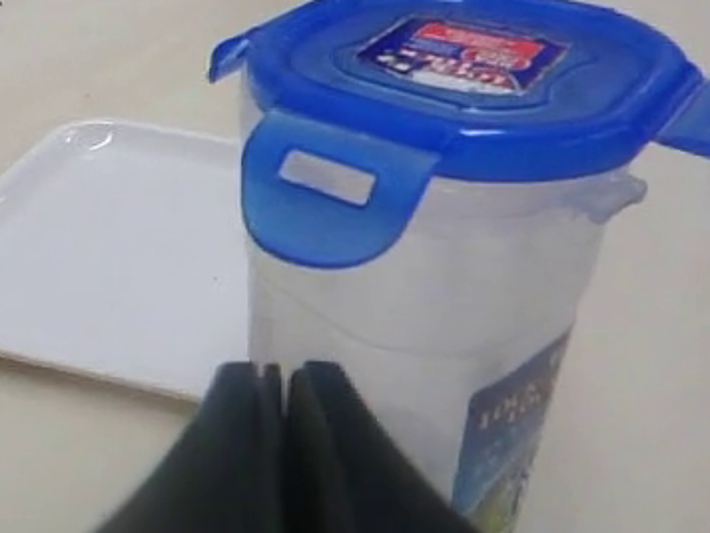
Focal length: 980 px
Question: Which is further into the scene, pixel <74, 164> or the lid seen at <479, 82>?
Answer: My answer is pixel <74, 164>.

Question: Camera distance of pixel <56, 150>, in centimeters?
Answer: Close to 50 centimeters.

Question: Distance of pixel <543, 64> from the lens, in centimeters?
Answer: The depth is 19 centimeters.

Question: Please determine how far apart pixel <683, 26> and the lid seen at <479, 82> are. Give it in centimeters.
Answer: Around 60 centimeters.

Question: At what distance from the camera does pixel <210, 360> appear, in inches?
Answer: Its depth is about 15 inches.

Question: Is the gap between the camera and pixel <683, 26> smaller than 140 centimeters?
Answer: Yes

